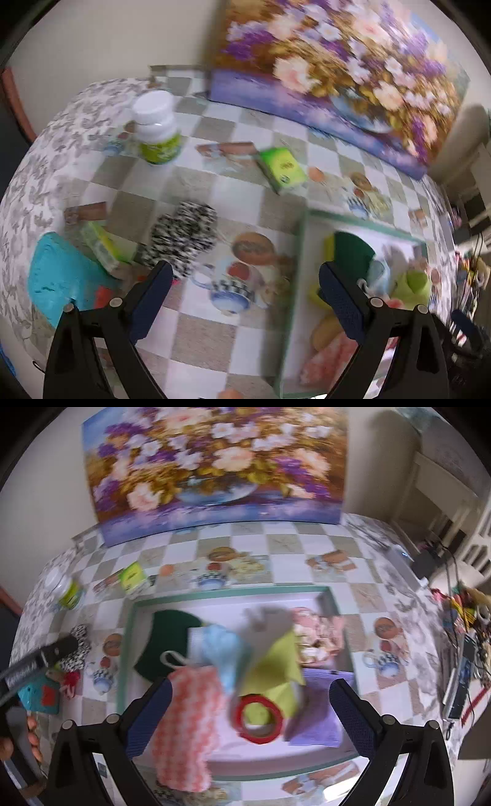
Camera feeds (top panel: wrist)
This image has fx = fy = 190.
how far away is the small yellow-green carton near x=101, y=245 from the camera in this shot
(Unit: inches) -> 5.8 in.
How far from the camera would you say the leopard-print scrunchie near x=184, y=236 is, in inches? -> 7.4 in.
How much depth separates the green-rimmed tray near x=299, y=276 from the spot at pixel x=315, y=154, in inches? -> 4.8 in.
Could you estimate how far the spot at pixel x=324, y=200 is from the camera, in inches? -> 10.6 in.
